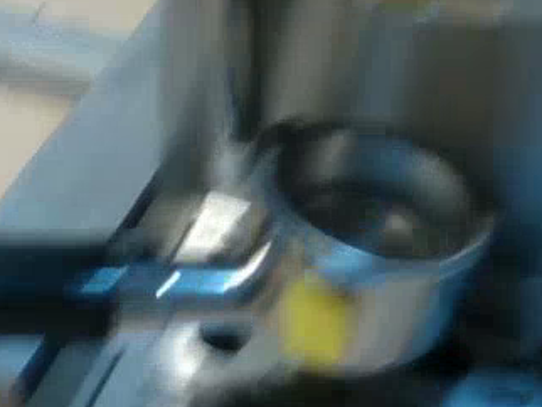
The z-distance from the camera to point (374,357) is 0.252 m.
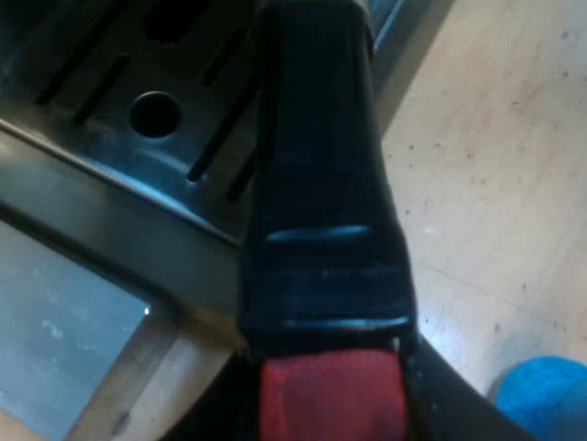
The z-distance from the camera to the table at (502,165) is 0.269 m.
